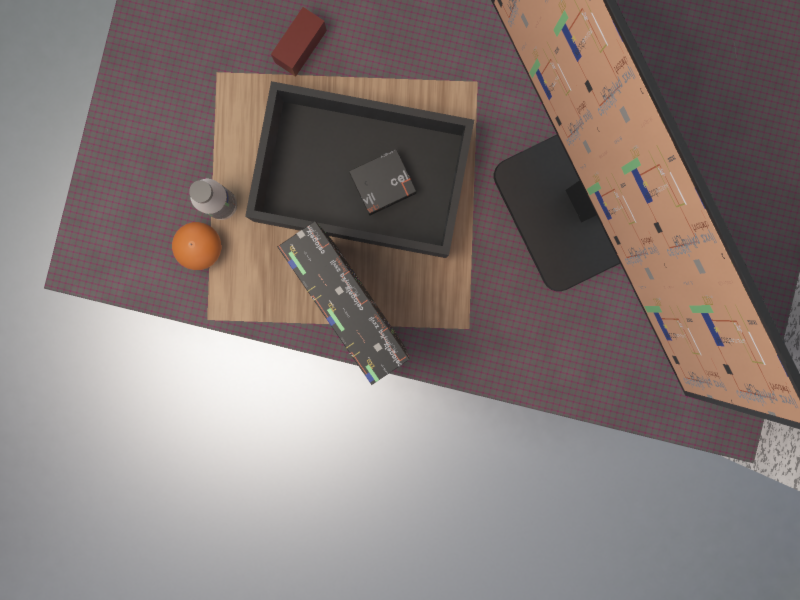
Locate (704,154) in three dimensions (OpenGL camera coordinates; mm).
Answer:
(469, 224, -1321)

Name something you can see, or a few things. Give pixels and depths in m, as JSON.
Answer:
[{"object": "block", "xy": [299, 41], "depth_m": 1.273}, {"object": "bottle", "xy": [213, 199], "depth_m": 1.193}]

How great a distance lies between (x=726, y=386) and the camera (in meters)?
0.987

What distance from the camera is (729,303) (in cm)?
86.0

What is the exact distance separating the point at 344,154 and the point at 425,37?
0.721ft

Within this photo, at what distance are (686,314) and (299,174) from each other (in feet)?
2.019

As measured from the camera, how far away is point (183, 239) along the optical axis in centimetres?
125.0

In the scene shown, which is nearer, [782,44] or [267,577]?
[782,44]

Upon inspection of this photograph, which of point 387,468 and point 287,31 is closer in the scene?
point 287,31

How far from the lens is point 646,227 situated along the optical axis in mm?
995

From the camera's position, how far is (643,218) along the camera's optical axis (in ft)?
3.248

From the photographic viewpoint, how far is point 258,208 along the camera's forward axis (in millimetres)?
1272

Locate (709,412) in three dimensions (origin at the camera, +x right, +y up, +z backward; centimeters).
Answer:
(47.5, -17.3, -131.7)

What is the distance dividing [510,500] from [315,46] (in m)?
1.102

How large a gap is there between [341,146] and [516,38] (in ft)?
1.050

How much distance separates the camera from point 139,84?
1317 millimetres

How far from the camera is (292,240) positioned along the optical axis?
1.024 m

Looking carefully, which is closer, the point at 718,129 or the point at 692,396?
the point at 692,396
